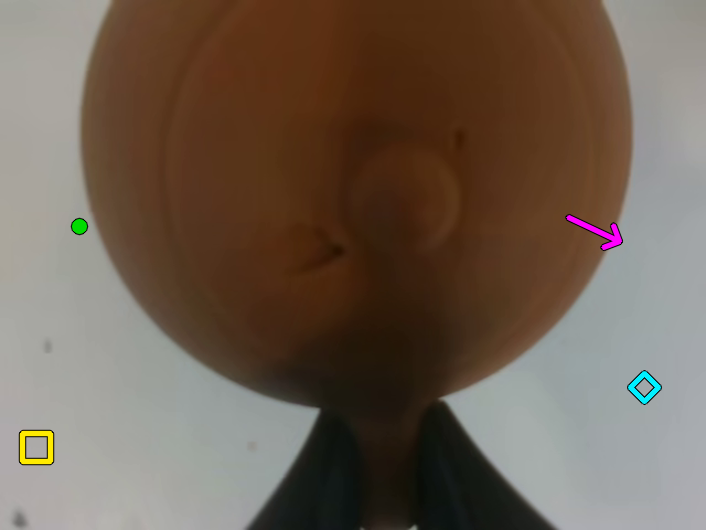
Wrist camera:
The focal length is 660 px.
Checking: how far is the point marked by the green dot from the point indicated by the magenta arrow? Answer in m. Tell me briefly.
They're about 0.199 m apart.
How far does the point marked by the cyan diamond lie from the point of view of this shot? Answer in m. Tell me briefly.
0.252 m.
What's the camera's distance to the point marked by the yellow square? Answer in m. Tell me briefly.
I'd say 0.231 m.
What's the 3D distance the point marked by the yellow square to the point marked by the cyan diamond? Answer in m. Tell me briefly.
It's about 0.220 m.
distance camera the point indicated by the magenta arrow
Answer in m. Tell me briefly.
Maybe 0.256 m.
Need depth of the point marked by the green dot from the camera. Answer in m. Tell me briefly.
The camera is 0.237 m from the point marked by the green dot.
